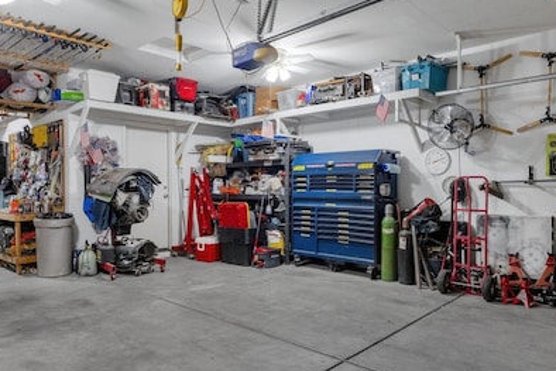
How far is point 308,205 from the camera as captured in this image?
581 centimetres

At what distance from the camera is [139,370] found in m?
2.44

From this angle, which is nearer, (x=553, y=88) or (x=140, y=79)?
(x=553, y=88)

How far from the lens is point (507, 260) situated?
4.63 m

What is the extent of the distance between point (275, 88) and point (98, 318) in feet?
14.9

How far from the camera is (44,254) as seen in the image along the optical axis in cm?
497

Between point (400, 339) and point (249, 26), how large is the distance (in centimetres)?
339

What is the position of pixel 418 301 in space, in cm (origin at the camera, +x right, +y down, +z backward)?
(141, 117, -408)

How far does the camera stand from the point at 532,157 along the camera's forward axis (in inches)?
181

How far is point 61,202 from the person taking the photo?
17.8ft

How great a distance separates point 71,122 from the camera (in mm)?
5472

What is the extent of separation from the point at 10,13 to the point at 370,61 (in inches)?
167

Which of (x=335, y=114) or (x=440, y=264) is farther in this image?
(x=335, y=114)

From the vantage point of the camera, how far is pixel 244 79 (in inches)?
260

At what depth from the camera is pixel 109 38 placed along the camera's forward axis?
471 cm

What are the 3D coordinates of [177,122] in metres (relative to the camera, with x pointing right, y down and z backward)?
(-1.67, -1.05, -6.67)

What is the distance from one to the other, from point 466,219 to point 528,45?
6.88 ft

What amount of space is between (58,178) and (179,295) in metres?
2.72

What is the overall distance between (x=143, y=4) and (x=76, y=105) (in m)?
2.09

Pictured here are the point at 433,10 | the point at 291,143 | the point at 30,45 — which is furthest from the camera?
the point at 291,143

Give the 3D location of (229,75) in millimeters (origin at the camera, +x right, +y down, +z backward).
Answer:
(-763, -1710, -6300)

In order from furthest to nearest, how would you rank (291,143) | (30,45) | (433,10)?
(291,143), (30,45), (433,10)

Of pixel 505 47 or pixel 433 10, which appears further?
pixel 505 47
